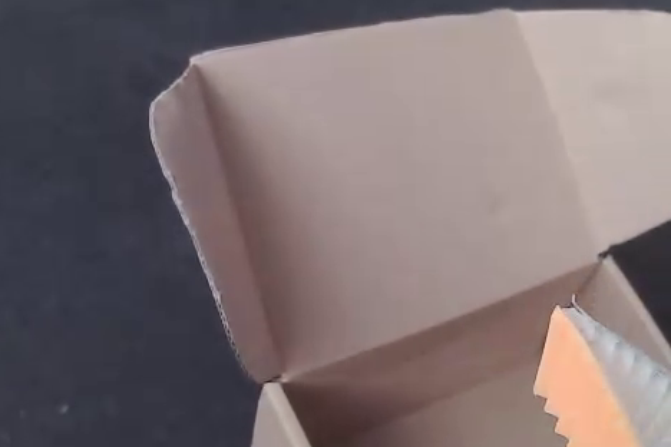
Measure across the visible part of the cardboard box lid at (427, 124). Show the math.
Physical size: about 12.7 cm
Edges: (393, 23), (487, 304)
Size in the image = sqrt((487 - 393)^2 + (304 - 23)^2) = 296 px
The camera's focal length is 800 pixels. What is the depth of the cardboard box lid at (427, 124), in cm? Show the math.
Distance = focal length * physical size / size in the image = 800 * 12.7 / 296 = 34.3 cm
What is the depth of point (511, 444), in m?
0.37
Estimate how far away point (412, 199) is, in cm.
31.8
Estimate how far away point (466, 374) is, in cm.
37.0
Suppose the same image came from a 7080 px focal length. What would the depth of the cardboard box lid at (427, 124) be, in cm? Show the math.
Distance = focal length * physical size / size in the image = 7080 * 12.7 / 296 = 303.8 cm
